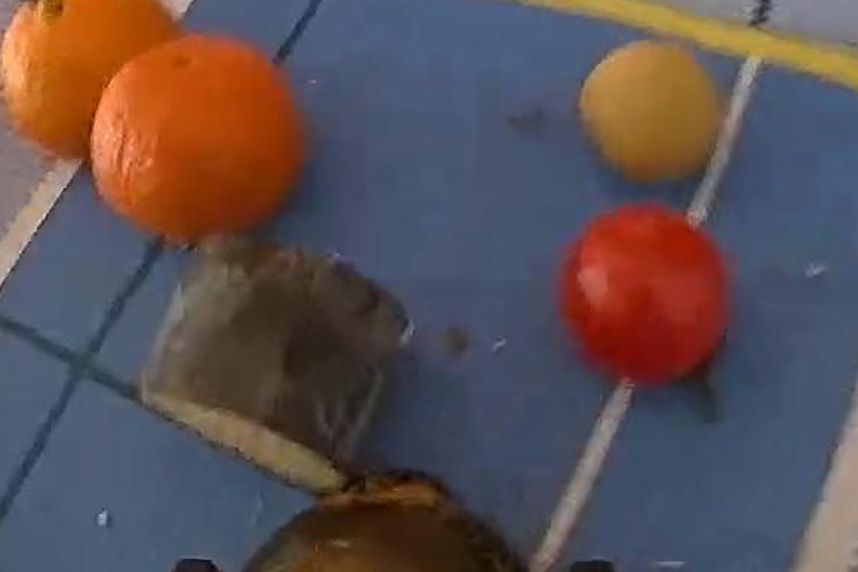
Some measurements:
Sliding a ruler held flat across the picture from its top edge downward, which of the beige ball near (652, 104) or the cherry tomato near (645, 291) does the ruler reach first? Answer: The beige ball
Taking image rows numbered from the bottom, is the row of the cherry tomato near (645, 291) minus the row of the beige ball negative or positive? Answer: Negative
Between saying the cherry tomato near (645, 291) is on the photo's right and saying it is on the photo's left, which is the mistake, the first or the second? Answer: The second
